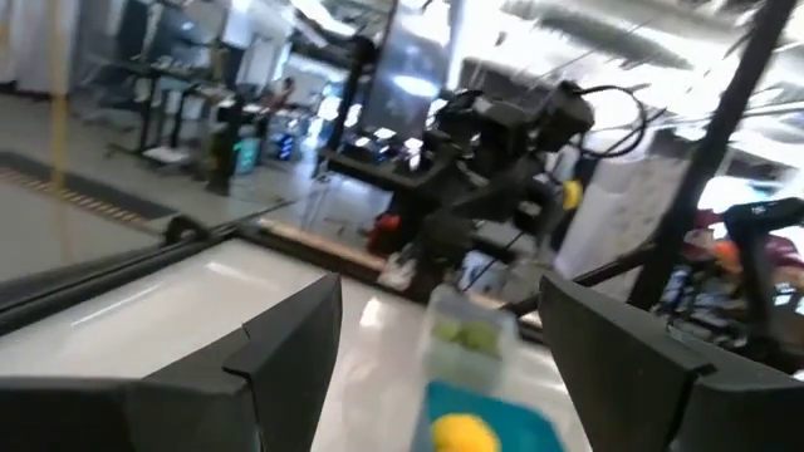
Check whether the yellow oval fruit at (x=461, y=431) lies right of the TCP. Reply YES or NO.
YES
The yellow oval fruit at (x=461, y=431) — depth? Measure in millimetres.
358
Which way, up or down in the wrist camera picture, should the jaws move so they point straight at the yellow oval fruit at (x=461, y=431)?
down
